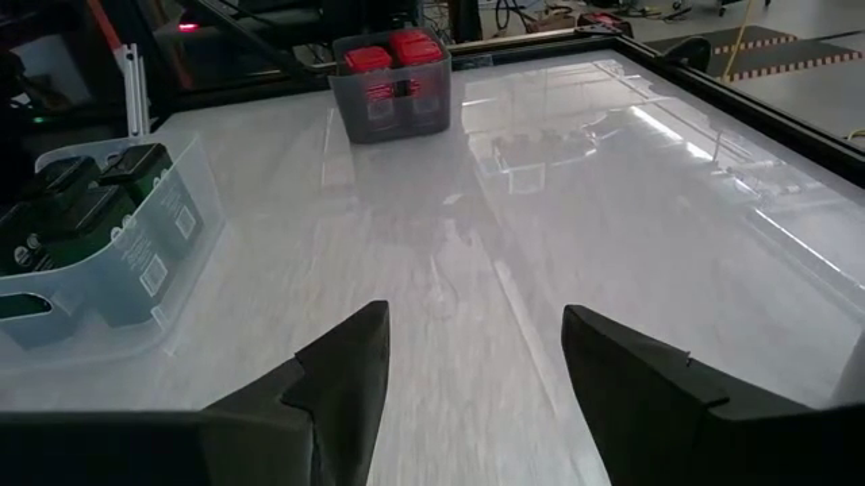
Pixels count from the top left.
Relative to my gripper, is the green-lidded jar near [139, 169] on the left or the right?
Left
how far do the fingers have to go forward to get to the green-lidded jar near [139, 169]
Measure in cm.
22.7 cm
